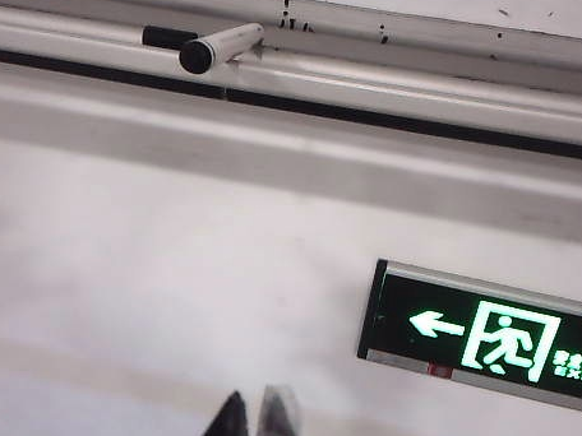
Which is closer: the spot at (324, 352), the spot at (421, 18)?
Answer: The spot at (421, 18).
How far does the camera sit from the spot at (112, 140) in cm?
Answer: 42.6 centimeters.
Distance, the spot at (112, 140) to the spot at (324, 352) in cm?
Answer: 23.8 centimeters.
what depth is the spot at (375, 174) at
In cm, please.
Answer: 40.5 centimeters.
